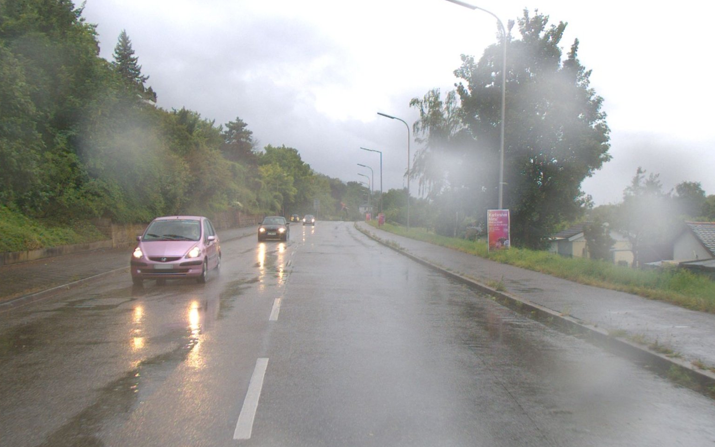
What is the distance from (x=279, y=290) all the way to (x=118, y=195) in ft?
47.3

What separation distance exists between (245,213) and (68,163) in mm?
51719

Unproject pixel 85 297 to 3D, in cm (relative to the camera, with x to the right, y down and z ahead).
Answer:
(-522, 135, 1426)

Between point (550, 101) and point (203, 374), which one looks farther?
point (550, 101)

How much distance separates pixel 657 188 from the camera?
122ft

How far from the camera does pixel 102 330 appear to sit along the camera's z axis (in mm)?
10102

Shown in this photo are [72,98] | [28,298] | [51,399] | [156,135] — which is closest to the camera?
[51,399]

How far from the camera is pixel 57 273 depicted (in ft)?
59.4

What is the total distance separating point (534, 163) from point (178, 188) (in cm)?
1949

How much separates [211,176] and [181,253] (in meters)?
29.8

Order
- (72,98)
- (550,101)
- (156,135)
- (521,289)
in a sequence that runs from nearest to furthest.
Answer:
(521,289), (72,98), (550,101), (156,135)

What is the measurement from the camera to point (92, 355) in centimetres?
835

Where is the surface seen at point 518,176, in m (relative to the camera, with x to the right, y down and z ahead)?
(8.78, -2.46, 41.23)

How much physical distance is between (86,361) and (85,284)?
30.4ft

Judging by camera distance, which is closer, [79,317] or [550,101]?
[79,317]

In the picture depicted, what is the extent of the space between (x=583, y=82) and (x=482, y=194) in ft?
29.4

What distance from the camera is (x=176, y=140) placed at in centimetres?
4633

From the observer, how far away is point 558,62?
136ft

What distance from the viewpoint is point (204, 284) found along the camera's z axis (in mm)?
17185

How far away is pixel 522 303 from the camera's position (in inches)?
536

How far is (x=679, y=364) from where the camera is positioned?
7936mm

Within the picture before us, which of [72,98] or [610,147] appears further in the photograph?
[610,147]

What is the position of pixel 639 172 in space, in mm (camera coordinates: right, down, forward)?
(14098, -2451, 37844)
